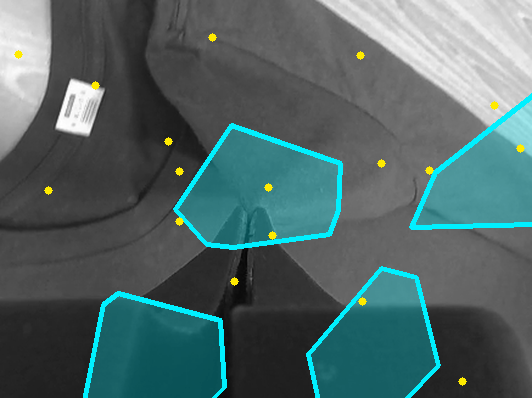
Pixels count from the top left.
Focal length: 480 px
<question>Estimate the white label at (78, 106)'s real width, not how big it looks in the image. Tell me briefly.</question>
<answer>Around 1.8 centimetres, I'd say.</answer>
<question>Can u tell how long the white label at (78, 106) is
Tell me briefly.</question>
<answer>Best guess, 2.8 centimetres.</answer>
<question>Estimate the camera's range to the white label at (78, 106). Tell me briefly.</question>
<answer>Looks like 25.1 centimetres.</answer>
